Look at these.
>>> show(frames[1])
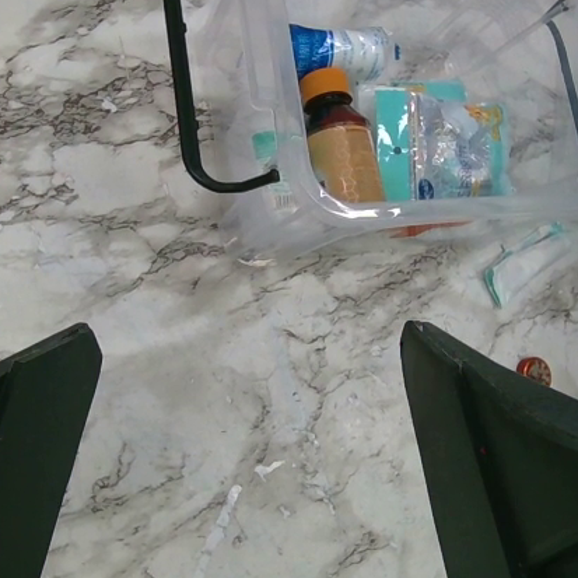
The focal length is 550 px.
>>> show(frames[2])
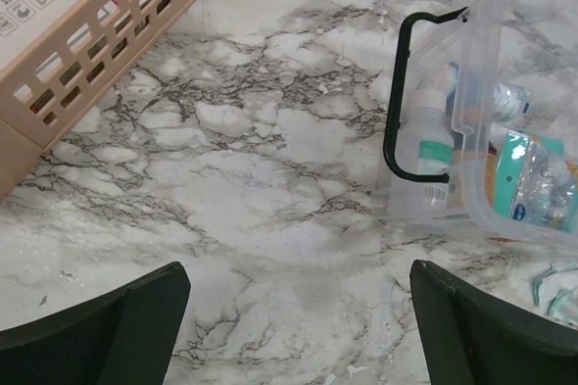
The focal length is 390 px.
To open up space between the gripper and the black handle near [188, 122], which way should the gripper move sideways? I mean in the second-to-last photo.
right

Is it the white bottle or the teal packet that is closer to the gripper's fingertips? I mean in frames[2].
the white bottle

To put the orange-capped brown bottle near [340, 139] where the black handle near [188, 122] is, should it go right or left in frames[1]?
left

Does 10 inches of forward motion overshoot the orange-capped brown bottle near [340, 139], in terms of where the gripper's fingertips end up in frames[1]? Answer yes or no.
yes

